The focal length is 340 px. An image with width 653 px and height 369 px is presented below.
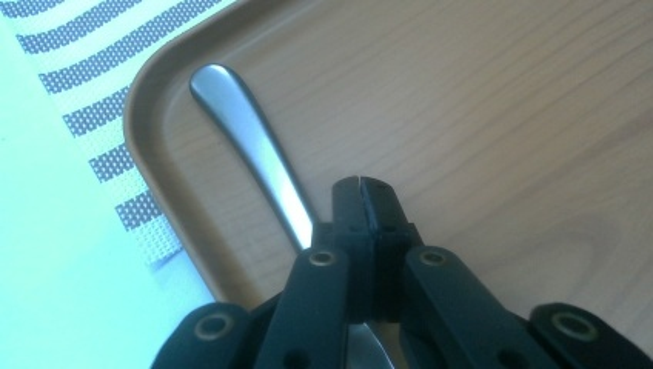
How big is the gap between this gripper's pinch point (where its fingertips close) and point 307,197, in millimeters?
17

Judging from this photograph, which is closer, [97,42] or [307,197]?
[307,197]

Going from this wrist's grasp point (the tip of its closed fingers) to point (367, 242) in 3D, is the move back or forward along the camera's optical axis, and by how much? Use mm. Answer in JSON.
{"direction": "back", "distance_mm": 36}

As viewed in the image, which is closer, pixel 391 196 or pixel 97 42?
pixel 391 196

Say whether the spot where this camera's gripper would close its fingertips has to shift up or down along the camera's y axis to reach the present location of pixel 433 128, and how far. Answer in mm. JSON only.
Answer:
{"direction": "up", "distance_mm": 28}

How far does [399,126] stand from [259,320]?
0.283ft

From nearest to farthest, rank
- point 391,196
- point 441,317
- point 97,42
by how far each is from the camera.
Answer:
point 441,317 → point 391,196 → point 97,42

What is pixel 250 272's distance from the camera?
111mm

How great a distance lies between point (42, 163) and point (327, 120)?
0.358ft

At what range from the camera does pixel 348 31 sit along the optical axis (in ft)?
0.44

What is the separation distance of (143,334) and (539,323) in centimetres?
11.3

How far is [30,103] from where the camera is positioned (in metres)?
0.13

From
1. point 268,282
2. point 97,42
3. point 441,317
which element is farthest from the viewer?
point 97,42

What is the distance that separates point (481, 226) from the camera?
113 millimetres

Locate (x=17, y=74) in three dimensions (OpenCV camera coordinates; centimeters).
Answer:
(-12.7, -4.5, 13.6)

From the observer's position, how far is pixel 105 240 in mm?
117

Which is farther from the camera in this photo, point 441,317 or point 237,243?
point 237,243

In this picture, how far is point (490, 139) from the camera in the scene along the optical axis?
121 millimetres

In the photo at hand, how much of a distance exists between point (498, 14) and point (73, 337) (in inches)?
7.70

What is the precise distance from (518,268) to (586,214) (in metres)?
0.03

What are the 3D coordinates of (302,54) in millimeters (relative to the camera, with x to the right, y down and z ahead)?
(-9, -51, 131)

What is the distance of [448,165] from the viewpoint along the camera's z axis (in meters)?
0.12

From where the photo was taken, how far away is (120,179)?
123 millimetres

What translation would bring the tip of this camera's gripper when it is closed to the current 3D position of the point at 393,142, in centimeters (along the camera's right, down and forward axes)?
(1.5, -2.3, 0.8)

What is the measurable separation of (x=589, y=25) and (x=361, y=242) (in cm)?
13.4

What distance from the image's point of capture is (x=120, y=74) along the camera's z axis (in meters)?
0.14

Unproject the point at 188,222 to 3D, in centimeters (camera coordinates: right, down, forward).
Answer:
(-4.5, 1.2, 11.0)
